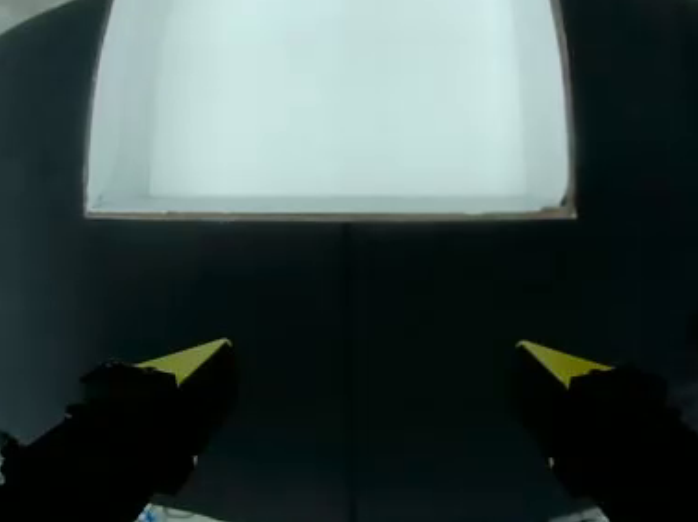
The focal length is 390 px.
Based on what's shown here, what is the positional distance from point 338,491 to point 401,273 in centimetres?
27.1

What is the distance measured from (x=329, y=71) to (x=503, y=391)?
1.187 ft

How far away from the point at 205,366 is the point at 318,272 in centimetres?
26.9

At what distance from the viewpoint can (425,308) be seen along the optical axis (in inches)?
14.08

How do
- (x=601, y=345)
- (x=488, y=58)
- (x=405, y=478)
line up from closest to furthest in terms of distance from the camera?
(x=488, y=58) < (x=601, y=345) < (x=405, y=478)

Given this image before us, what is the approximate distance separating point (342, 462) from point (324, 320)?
170mm

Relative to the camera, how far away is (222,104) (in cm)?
34.4

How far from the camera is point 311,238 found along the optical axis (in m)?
0.355

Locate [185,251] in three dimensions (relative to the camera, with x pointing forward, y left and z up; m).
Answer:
(0.368, 0.163, 0.005)

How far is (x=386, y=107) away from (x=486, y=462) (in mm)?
391

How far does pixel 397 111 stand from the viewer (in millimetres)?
332

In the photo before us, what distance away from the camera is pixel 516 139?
12.86 inches

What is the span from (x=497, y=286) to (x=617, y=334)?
0.531 ft

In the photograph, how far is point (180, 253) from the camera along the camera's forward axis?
36.8cm

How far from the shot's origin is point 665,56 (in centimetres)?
29.4

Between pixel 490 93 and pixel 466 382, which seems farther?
pixel 466 382

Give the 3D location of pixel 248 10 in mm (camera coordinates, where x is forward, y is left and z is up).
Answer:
(328, 108, 250)

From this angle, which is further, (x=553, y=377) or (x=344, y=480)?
(x=344, y=480)

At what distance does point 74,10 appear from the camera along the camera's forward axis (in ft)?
1.124

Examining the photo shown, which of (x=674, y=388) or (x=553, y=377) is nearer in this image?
(x=553, y=377)

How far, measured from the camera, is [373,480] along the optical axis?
39.3cm

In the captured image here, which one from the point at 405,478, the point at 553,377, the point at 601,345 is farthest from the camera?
the point at 405,478

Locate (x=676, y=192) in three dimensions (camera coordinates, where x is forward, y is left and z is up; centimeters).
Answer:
(31.8, -36.5, 6.1)
